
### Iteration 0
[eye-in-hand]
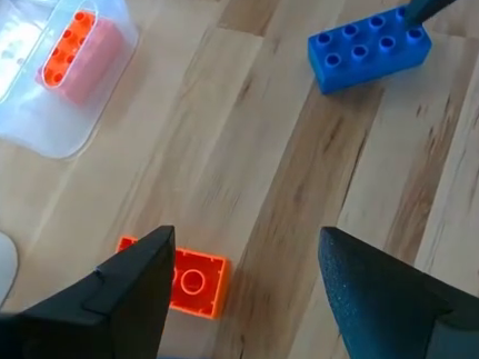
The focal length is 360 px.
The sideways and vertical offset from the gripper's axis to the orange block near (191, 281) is 0.026 m to the left and 0.062 m down.

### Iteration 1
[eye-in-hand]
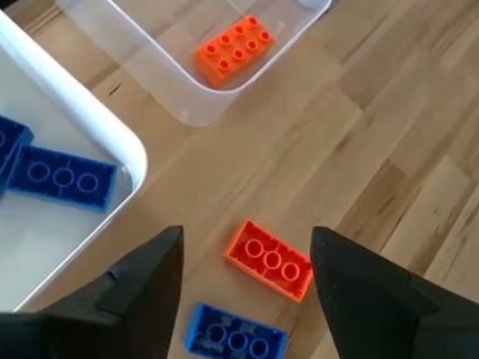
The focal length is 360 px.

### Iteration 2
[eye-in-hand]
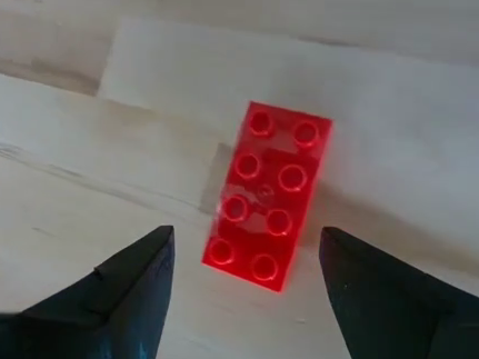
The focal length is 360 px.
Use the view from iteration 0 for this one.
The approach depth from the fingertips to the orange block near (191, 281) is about 0.068 m.
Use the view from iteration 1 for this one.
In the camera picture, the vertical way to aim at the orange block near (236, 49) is up.
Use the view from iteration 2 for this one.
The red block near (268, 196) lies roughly 0.023 m from the fingertips.
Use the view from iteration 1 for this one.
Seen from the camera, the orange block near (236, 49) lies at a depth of 0.293 m.
